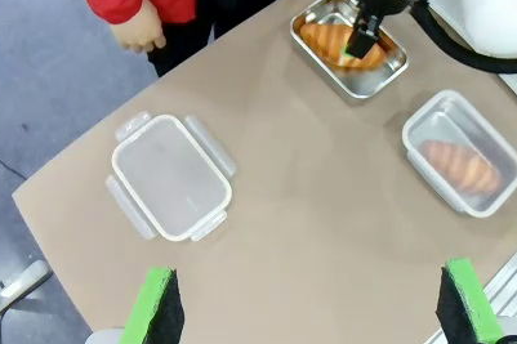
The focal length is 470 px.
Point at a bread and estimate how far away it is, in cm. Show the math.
Location: (326, 39)
Edge pixels: (341, 67), (344, 24)
Size in pixels = √((344 - 341)² + (67 - 24)²) = 43 px
Actual size ≈ 7.3 cm
Distance from the camera = focal length · actual size / size in pixels = 470 · 7.3 / 43 = 79.8 cm
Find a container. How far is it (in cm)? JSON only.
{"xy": [446, 119], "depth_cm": 76.4}
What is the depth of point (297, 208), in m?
0.70
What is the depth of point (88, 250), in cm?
65.8
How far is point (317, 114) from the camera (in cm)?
75.5
